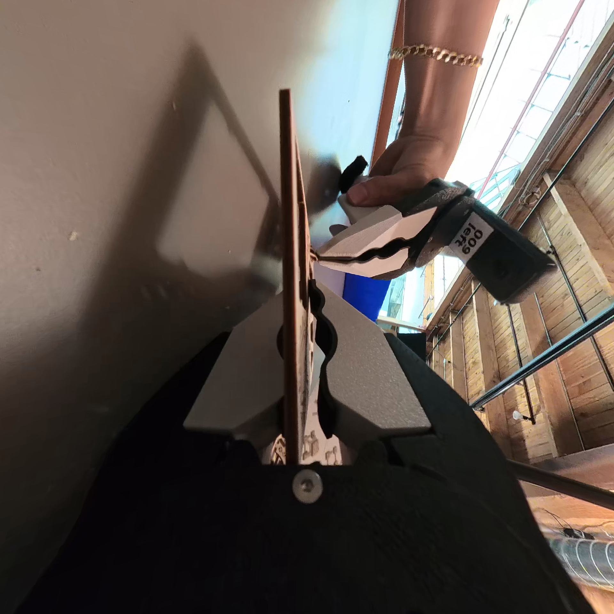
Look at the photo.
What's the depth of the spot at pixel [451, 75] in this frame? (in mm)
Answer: Around 205 mm.
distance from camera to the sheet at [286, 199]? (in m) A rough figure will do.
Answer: Around 0.06 m.
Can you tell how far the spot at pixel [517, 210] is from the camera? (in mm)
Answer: Around 4527 mm.
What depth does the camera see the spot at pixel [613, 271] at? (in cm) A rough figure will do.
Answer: Around 278 cm.
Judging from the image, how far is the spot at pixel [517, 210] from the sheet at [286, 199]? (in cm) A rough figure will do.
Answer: Around 604 cm.
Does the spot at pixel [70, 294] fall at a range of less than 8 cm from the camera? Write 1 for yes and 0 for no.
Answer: 1
